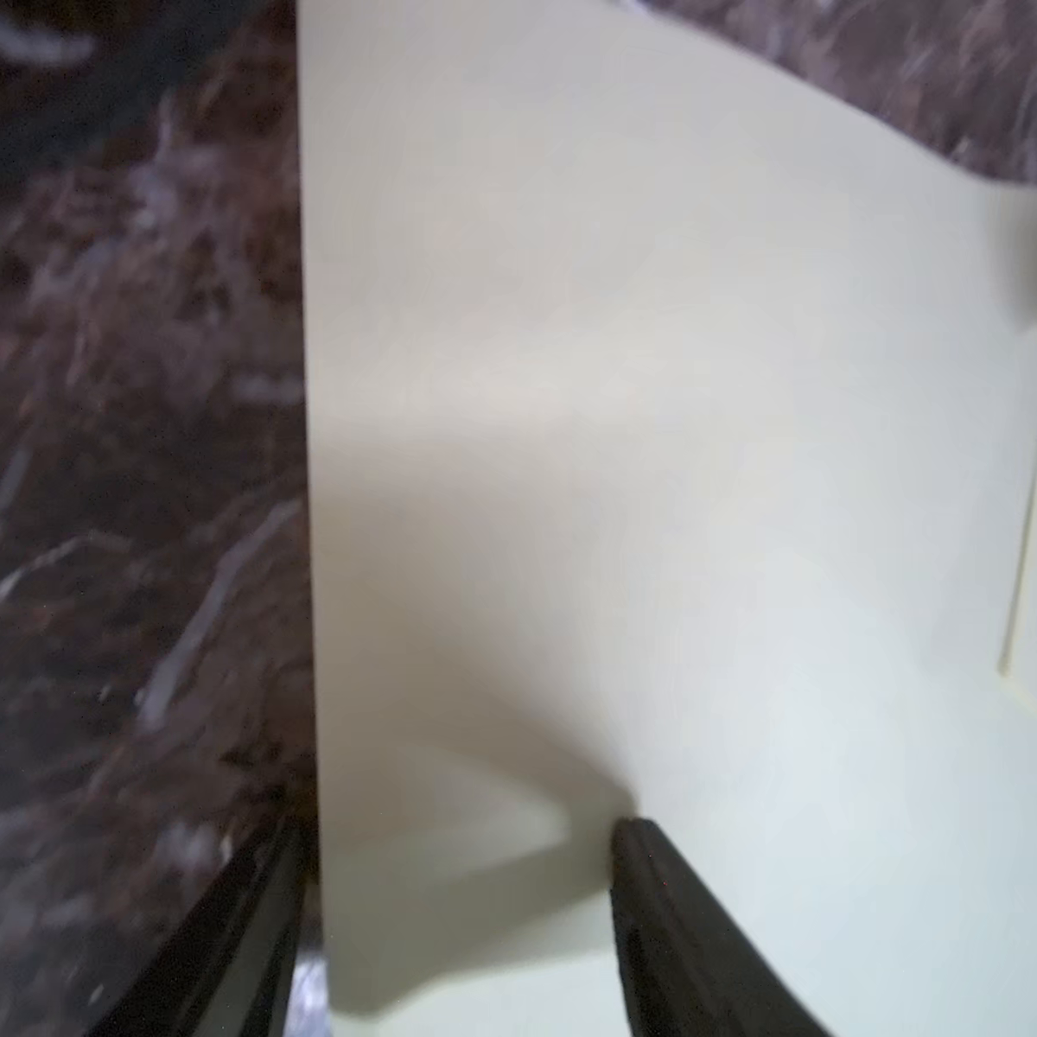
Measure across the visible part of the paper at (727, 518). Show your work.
Real size: about 13.4 cm
Opposite edges: (313, 528), (1025, 511)
Size in the image = sqrt((1025 - 313)^2 + (528 - 511)^2) = 712 px
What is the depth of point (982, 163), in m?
0.123
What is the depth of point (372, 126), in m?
0.099
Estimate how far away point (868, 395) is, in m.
0.105
